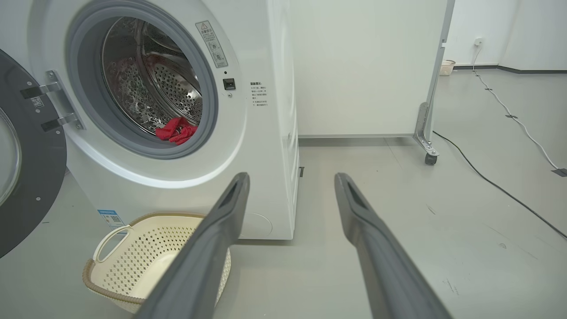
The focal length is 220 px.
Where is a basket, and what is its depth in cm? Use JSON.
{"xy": [121, 276], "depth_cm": 50.3}
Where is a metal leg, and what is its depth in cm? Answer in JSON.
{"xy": [420, 138], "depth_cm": 98.8}
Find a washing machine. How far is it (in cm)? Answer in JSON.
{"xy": [77, 103], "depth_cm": 45.9}
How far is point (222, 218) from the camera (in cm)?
7.4
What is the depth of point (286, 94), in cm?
48.1
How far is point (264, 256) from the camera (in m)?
0.591
